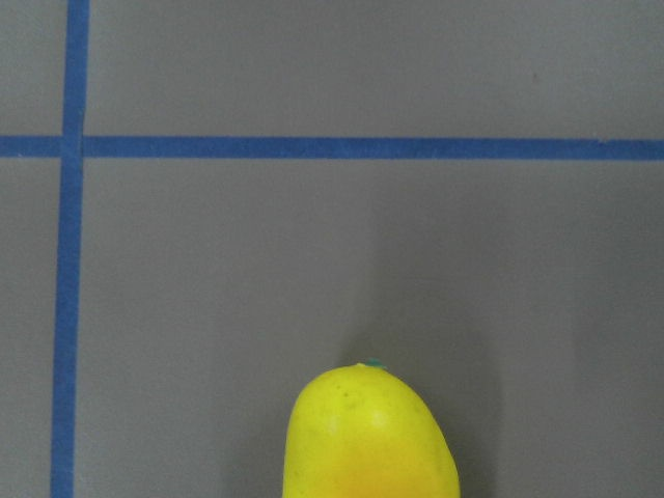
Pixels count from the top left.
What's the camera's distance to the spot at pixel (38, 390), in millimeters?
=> about 204 mm
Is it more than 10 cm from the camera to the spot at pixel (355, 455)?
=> yes
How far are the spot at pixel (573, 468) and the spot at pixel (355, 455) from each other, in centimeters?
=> about 11.2 cm
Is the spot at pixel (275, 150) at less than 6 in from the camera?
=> no
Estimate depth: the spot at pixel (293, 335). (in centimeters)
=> about 20.7 cm
